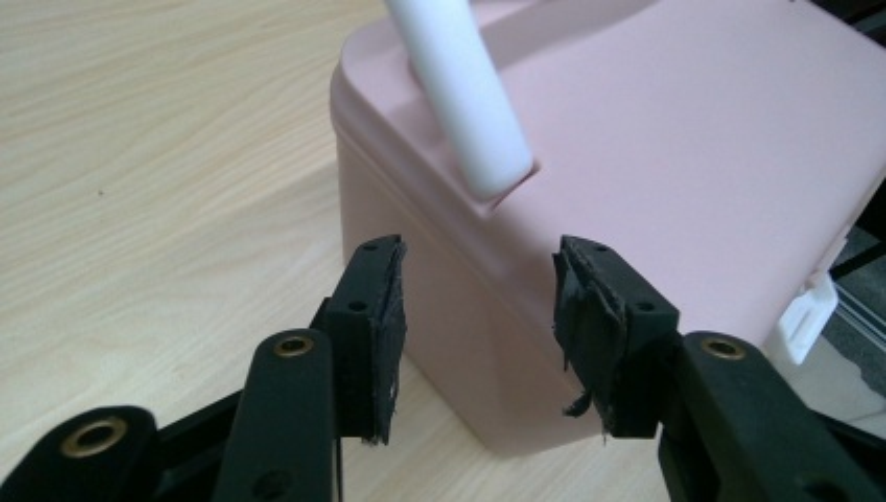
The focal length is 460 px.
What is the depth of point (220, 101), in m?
0.317
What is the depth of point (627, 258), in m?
0.117
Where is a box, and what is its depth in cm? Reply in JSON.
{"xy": [627, 189], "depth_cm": 14.0}
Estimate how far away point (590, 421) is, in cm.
15.0
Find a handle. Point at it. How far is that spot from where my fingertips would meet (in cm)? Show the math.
Where the fingertips would meet: pixel (481, 281), depth ≈ 11.4 cm
Handle: pixel (467, 99), depth ≈ 12.2 cm
Forward = object depth - fingertip depth = 12.2 - 11.4 = 0.8 cm
Right of the fingertips ≈ -0.3 cm
Down from the fingertips ≈ -4.8 cm
Straight-line distance = √(forward² + right² + down²) = √(0.8² + (-0.3)² + (-4.8)²) = 4.9 cm
